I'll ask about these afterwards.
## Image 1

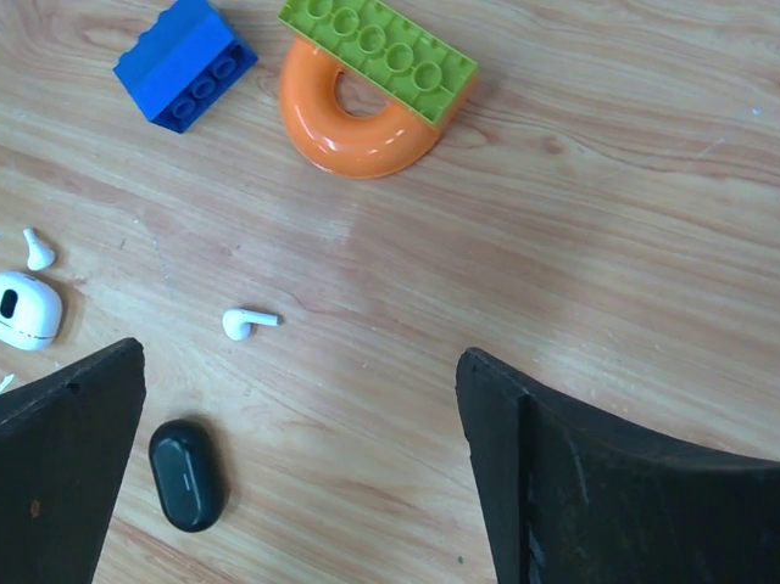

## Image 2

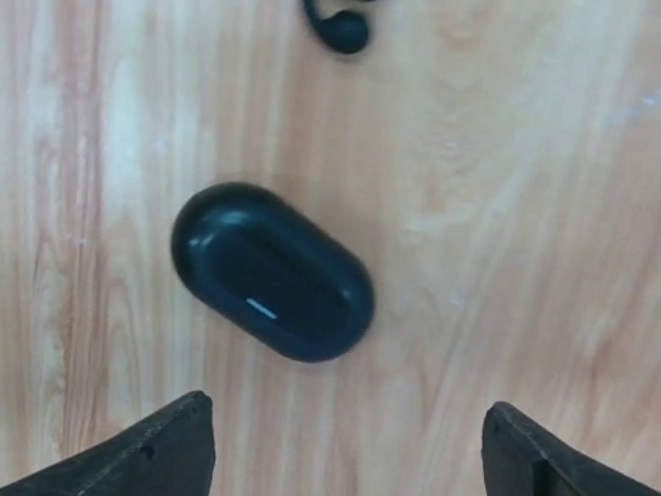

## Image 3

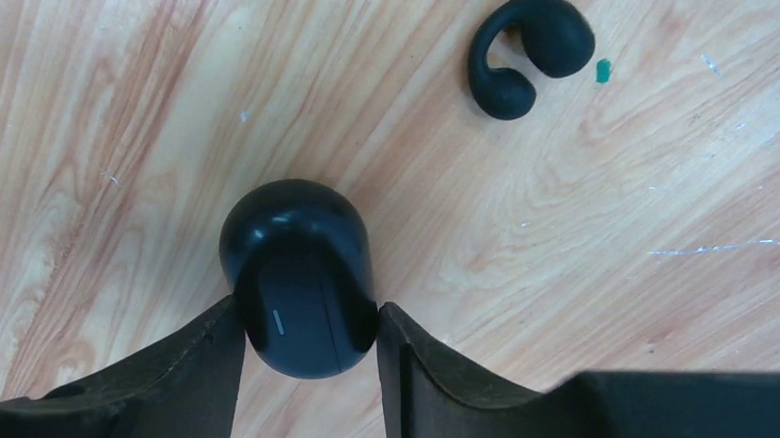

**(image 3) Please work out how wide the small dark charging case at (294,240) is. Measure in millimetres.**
From the image, the width of the small dark charging case at (294,240) is estimated at 38 mm.

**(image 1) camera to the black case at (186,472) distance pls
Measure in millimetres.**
Along the camera's viewing axis, the black case at (186,472) is 298 mm out.

